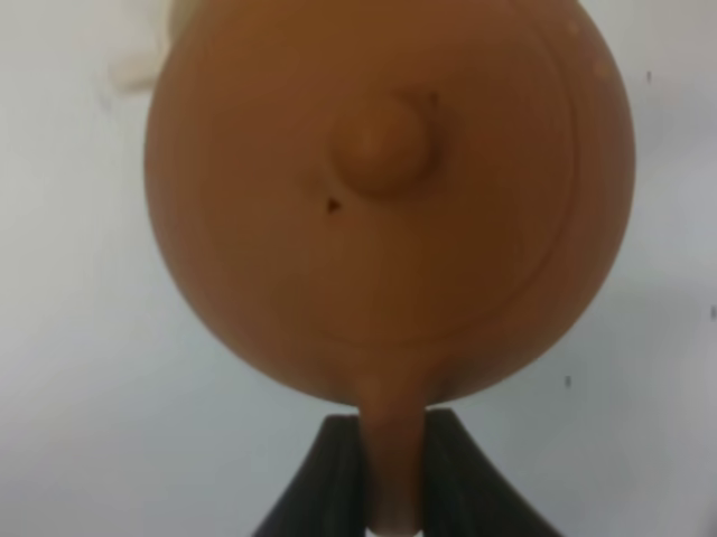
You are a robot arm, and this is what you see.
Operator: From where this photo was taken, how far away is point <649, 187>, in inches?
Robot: Roughly 11.1 in.
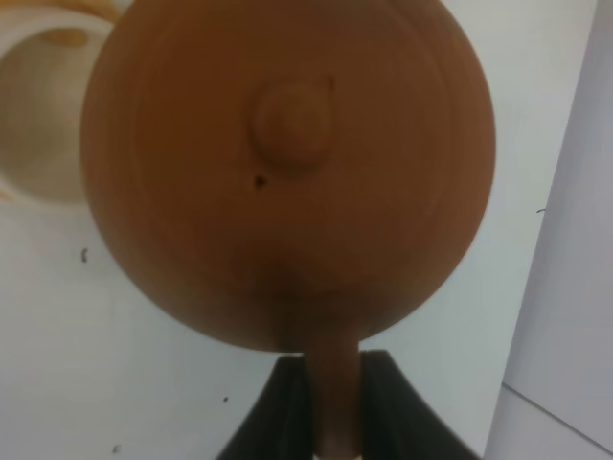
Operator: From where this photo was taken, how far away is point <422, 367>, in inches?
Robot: Roughly 16.6 in.
